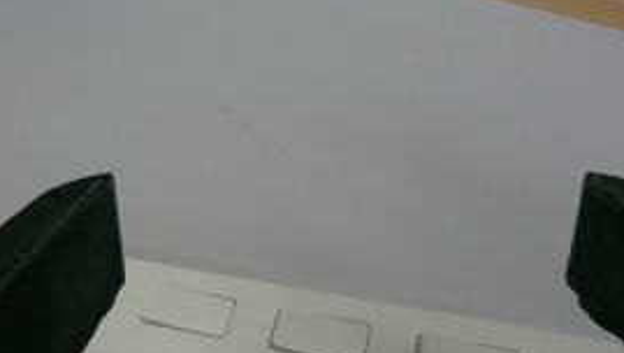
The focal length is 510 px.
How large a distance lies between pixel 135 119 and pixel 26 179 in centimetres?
6.1

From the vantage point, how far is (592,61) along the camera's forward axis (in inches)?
10.77

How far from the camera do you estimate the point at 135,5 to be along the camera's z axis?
1.149 feet

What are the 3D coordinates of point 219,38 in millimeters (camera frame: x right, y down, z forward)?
(-59, -87, 314)

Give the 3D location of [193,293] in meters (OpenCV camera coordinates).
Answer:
(-0.039, 0.039, 0.168)

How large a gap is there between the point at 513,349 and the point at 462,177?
9.1 centimetres

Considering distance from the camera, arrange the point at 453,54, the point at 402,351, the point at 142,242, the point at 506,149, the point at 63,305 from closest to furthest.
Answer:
1. the point at 63,305
2. the point at 402,351
3. the point at 142,242
4. the point at 506,149
5. the point at 453,54

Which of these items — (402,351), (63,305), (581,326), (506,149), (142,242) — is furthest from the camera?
(506,149)

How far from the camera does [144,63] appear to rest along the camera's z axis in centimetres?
30.2

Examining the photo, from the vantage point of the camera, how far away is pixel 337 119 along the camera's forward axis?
257 millimetres

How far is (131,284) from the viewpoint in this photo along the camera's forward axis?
6.78 inches

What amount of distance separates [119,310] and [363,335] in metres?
0.08

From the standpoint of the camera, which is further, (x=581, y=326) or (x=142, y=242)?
(x=142, y=242)

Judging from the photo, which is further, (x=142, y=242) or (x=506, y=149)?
(x=506, y=149)

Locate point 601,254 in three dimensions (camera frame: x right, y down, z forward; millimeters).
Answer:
(50, 13, 87)

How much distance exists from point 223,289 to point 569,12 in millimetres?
298

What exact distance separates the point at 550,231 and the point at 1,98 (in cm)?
29.9

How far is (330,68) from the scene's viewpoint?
285 mm

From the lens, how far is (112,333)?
16.1 cm

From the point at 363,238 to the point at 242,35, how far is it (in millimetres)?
168

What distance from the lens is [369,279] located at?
19.5cm

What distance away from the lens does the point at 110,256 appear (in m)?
0.09

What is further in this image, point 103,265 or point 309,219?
point 309,219
